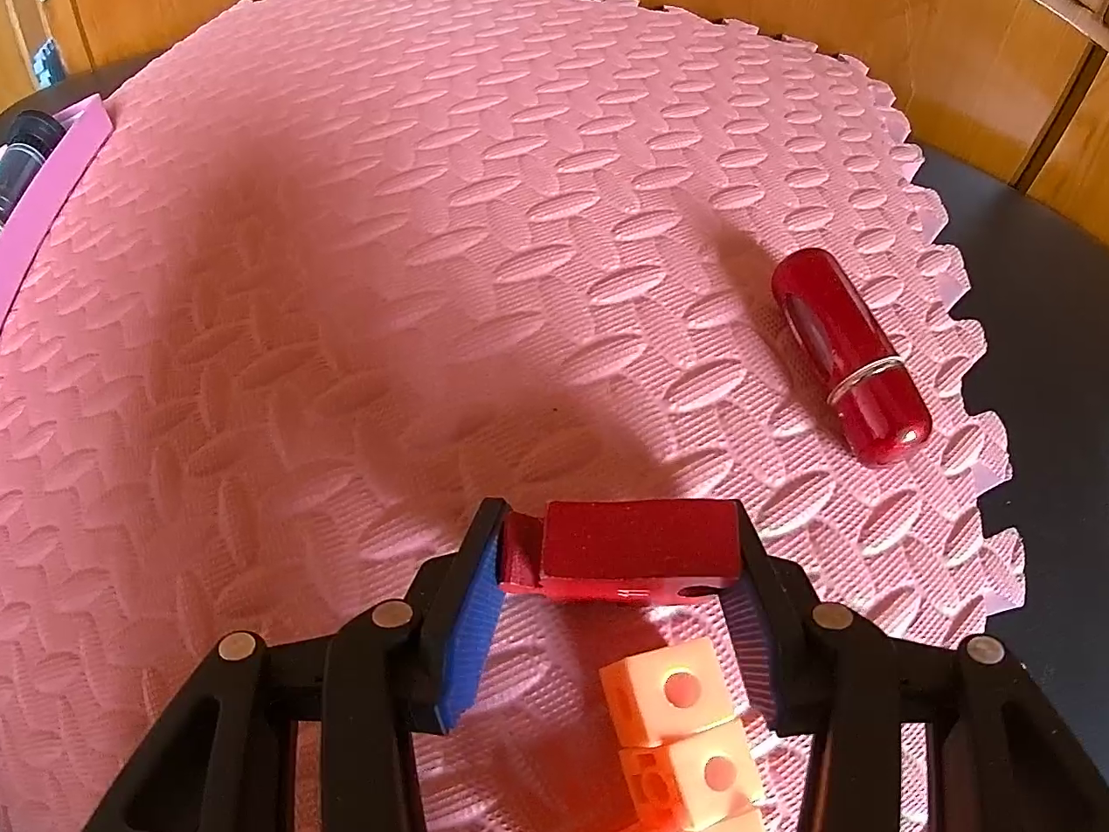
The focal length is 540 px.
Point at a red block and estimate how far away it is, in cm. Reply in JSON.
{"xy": [605, 550], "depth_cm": 9.3}
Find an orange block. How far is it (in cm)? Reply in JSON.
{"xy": [663, 696], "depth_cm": 8.9}
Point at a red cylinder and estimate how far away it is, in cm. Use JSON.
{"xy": [872, 391], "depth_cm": 13.5}
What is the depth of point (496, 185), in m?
0.194
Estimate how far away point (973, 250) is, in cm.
23.0
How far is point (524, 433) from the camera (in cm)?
14.1
